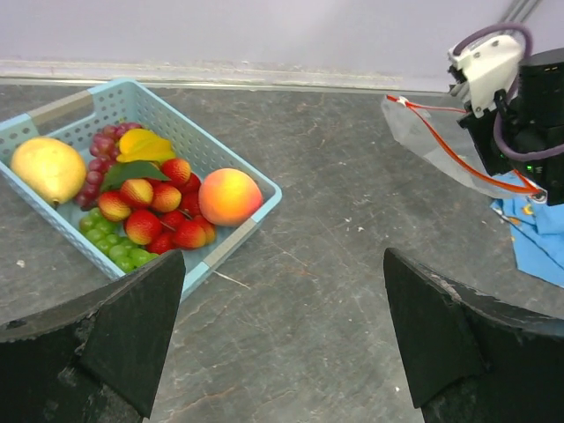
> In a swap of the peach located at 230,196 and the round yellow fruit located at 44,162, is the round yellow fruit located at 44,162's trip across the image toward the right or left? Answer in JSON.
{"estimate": "right"}
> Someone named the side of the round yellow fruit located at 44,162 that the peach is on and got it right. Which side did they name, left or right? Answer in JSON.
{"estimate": "right"}
